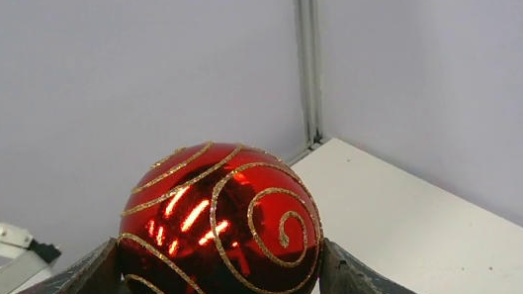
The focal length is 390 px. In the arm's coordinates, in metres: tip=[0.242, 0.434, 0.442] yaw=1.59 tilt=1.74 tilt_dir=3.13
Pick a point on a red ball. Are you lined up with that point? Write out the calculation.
Red ball: pixel (220, 237)
Where the gripper would land, going straight down: (223, 250)
Gap right in the image ≈ 0.004 m
Gap up in the image ≈ -0.019 m (as if seen from straight overhead; perspective puts the point's pixel above the landing spot)
Image right, in the arm's axes = (cos(yaw), sin(yaw)) = (cos(1.59), sin(1.59)) = (-0.019, 1.000)
Image up, in the arm's axes = (-sin(yaw), cos(yaw)) = (-1.000, -0.019)
Move = gap right × image right + gap up × image up = 0.004 × (-0.019, 1.000) + (-0.019) × (-1.000, -0.019) = (0.019, 0.004) m
Target = tip + move = (0.242, 0.434) + (0.019, 0.004) = (0.261, 0.438) m
Distance to move = √(0.019² + 0.004²) = 0.019 m
Lined up (within 0.02 m)? 0.019 < 0.02, so yes
